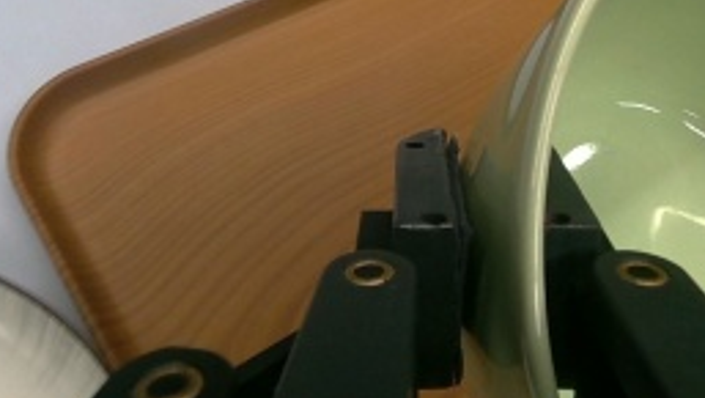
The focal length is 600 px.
**Question:** Is the surface at column 234, row 39 more than 60 centimetres from where the picture was taken? Answer yes or no.
**Answer:** no

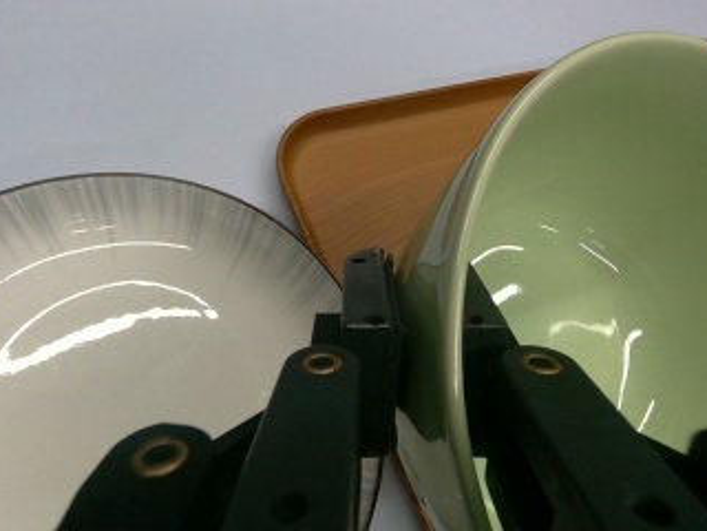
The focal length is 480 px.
**Question:** Is the surface at column 593, row 228 more than 6.9 centimetres from where the picture was taken? Answer yes or no.
**Answer:** yes

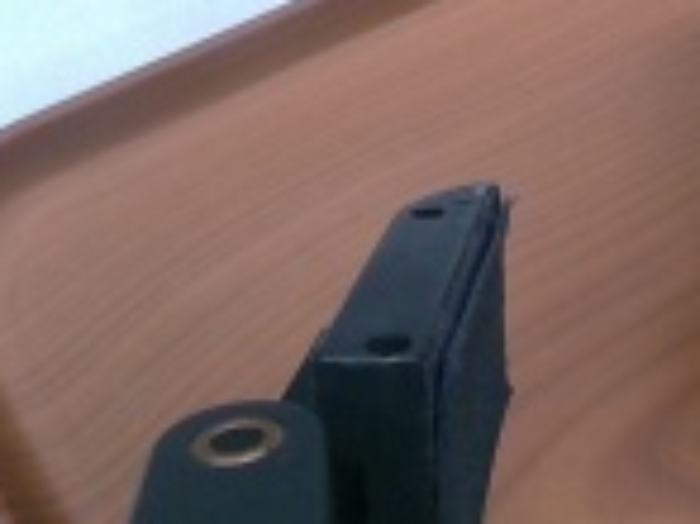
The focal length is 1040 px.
**Question:** Is the surface at column 626, row 135 more than 52 centimetres from where the picture was taken? Answer yes or no.
**Answer:** no

